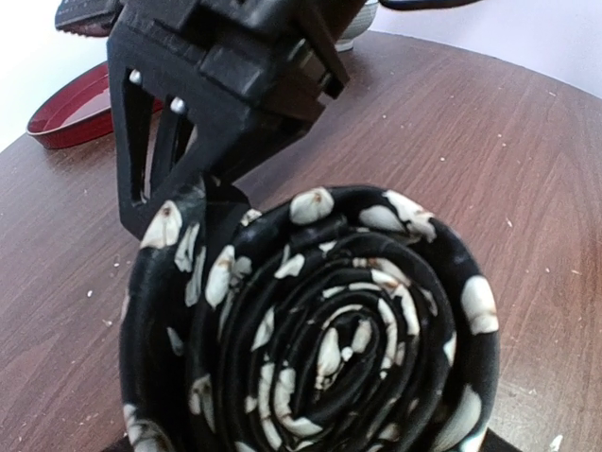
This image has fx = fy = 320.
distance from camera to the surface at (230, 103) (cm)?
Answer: About 7.5 cm.
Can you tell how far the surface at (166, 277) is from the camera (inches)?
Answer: About 2.3 in.
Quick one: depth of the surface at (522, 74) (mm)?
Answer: About 273 mm.
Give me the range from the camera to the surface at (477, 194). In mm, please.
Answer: About 154 mm.
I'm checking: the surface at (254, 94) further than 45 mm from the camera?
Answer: Yes.
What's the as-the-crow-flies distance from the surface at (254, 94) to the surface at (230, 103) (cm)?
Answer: About 0.9 cm.
